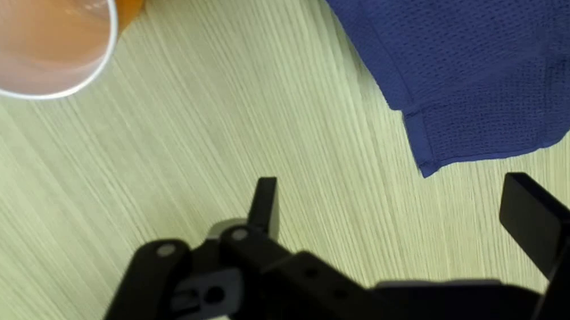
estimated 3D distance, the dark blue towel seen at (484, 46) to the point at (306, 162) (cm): 18
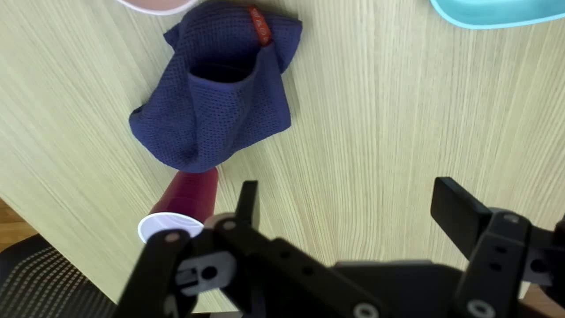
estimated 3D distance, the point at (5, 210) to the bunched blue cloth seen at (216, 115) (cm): 209
